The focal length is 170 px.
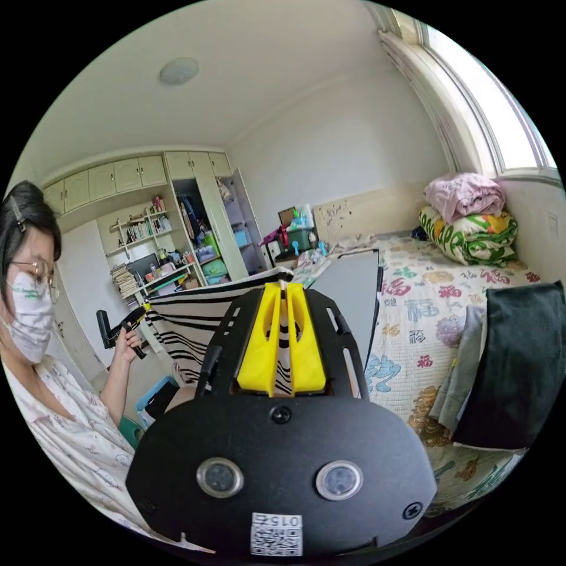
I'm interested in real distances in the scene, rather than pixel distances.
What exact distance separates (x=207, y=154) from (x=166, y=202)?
4.879 ft

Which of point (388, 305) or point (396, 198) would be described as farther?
point (396, 198)

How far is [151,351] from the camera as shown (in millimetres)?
2467

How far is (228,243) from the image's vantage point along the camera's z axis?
3502 millimetres

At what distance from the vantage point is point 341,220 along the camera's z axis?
2637 mm

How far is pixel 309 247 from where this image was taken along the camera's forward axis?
2914 mm

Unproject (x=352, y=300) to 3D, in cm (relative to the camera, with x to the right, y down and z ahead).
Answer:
(41.7, 7.0, 97.2)

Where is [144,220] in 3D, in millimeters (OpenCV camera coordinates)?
(-2921, -1428, 2576)

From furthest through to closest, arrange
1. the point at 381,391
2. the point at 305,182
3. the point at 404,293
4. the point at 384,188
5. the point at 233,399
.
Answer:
the point at 305,182
the point at 384,188
the point at 404,293
the point at 381,391
the point at 233,399

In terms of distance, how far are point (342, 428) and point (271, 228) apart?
3782mm

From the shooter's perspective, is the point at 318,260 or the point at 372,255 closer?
the point at 372,255

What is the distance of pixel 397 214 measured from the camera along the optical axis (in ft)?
6.92

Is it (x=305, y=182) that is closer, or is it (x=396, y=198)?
(x=396, y=198)

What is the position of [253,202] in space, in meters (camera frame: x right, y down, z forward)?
(-0.709, -1.974, 3.496)

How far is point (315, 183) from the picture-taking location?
104.20 inches

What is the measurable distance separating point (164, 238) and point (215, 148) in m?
2.47

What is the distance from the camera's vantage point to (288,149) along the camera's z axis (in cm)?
257.5

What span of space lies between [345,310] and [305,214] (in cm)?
248.1

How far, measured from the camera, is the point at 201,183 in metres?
2.89

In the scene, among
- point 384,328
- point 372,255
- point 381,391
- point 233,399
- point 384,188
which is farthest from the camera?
point 384,188

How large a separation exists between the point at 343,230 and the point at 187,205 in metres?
3.07

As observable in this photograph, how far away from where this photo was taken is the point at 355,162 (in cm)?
213.1

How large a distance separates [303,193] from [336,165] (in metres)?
0.81
